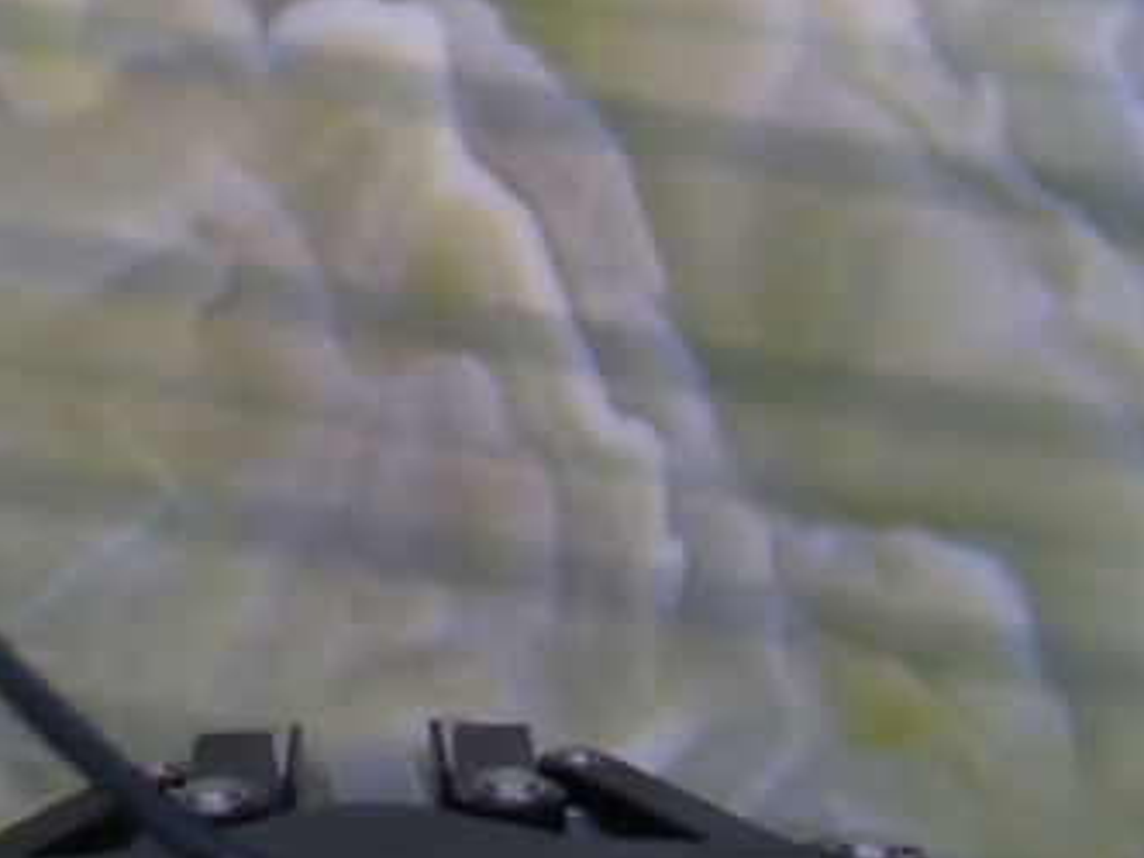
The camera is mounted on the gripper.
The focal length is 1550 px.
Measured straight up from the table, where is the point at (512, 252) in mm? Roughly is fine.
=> approximately 0 mm
